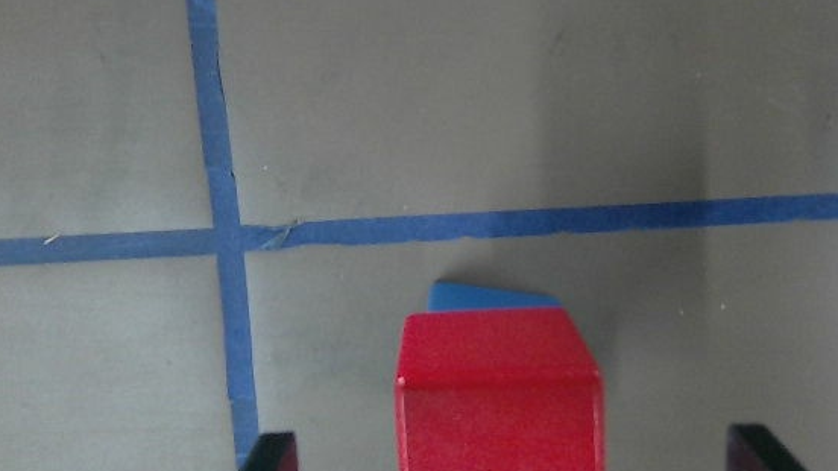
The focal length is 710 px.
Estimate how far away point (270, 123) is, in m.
0.25
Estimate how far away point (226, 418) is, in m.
0.27
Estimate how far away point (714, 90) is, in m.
0.25
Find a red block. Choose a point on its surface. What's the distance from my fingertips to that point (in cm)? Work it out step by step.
Where the fingertips would meet: pixel (507, 444), depth ~ 16.0 cm
Red block: pixel (498, 388), depth ~ 16.8 cm
Forward = object depth - fingertip depth = 16.8 - 16.0 = 0.8 cm
Right of the fingertips ~ -0.2 cm
Down from the fingertips ~ -1.1 cm
Straight-line distance = sqrt(forward**2 + right**2 + down**2) = sqrt(0.8**2 + (-0.2)**2 + (-1.1)**2) = 1.4 cm
